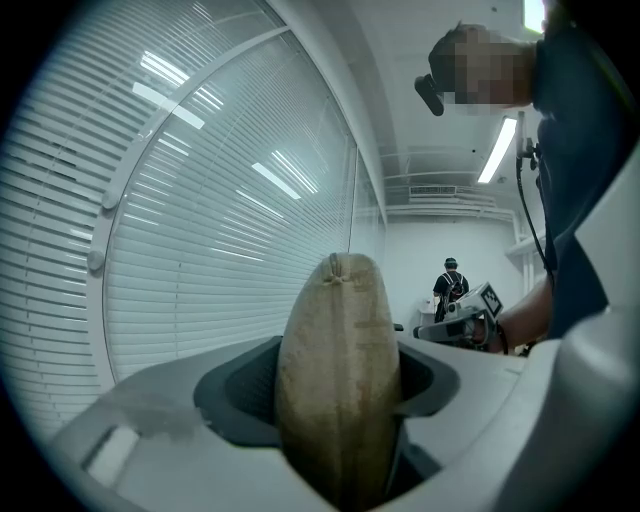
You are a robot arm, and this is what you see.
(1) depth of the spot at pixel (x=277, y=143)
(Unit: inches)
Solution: 18.6 inches
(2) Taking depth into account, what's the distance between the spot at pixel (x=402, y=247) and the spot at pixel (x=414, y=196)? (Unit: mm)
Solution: 1125 millimeters
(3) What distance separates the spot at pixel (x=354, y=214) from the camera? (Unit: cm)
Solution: 122.6 centimeters
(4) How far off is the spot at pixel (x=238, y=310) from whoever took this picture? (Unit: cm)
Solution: 39.1 centimeters
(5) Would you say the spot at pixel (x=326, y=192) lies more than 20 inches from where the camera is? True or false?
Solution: true
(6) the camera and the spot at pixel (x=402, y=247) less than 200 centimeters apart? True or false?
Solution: false
